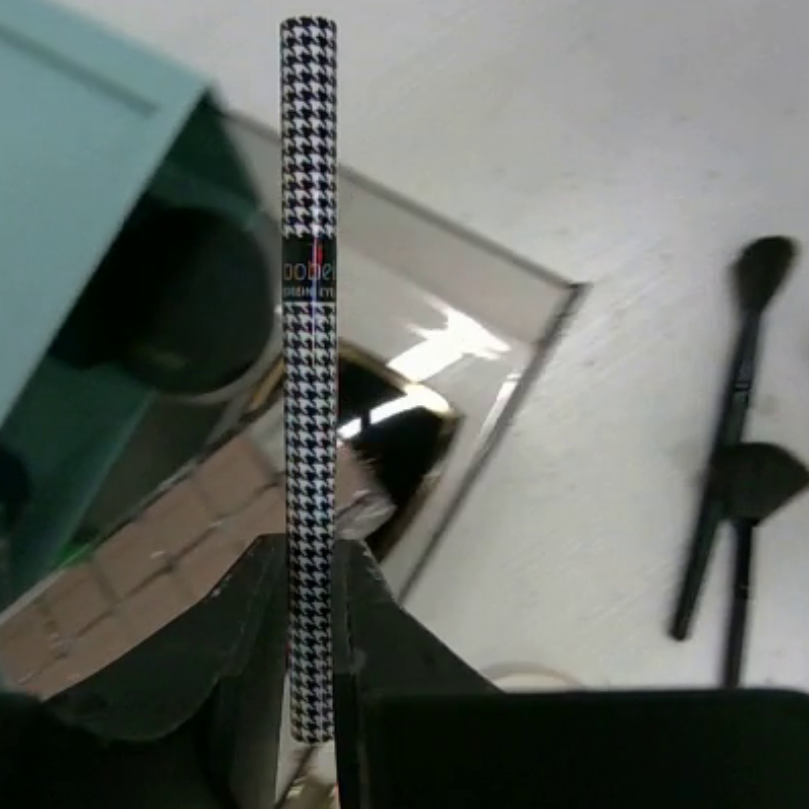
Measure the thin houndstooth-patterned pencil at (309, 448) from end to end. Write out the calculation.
Real size ~ 11.5 cm
Edge pixels: (307, 17), (312, 743)
Size in the image = sqrt((312 - 307)**2 + (743 - 17)**2) = 726 px
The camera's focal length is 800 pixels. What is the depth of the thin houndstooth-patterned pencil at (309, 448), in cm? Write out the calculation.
Depth = focal length * real size / size in the image = 800 * 11.5 / 726 = 12.7 cm
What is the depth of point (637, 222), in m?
0.360
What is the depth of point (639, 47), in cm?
36.9
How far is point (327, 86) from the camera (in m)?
0.121
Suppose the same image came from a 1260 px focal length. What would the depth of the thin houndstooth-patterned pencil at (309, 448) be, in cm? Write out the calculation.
Depth = focal length * real size / size in the image = 1260 * 11.5 / 726 = 20.0 cm
